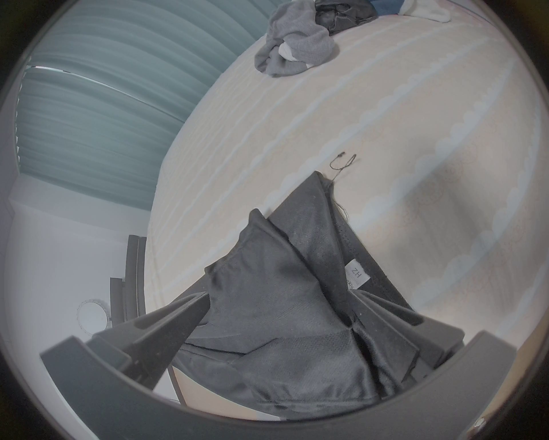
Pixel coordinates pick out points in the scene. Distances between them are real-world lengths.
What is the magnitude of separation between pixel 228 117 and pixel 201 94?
3.810 ft

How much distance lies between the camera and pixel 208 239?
0.254 metres

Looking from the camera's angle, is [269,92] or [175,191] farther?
[175,191]

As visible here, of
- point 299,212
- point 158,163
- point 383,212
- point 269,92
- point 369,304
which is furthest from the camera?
point 158,163

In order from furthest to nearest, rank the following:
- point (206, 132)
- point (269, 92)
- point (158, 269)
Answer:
point (158, 269), point (206, 132), point (269, 92)

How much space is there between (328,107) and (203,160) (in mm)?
336

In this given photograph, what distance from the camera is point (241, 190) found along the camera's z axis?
0.722 ft

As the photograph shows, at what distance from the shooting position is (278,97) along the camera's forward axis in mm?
220

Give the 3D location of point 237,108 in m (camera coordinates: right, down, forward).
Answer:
(-0.093, -0.284, 0.315)

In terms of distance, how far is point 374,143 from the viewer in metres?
0.114

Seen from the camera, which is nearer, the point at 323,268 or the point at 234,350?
the point at 323,268

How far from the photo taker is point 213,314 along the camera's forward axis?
19.8 cm

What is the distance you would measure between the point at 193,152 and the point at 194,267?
16.11 inches

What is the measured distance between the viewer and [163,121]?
40.88 inches

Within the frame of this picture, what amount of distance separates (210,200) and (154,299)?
606mm

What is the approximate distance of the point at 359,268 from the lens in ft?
0.339

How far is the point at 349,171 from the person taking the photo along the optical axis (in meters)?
0.126

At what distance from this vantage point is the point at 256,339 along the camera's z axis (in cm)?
14.3

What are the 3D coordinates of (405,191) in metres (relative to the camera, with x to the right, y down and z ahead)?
(0.106, -0.024, 0.093)

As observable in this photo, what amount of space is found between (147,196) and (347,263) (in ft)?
8.520

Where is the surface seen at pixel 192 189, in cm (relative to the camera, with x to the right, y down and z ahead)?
(-21.8, -8.3, 36.2)

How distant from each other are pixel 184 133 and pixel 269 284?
3.471ft

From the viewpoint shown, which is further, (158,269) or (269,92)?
(158,269)
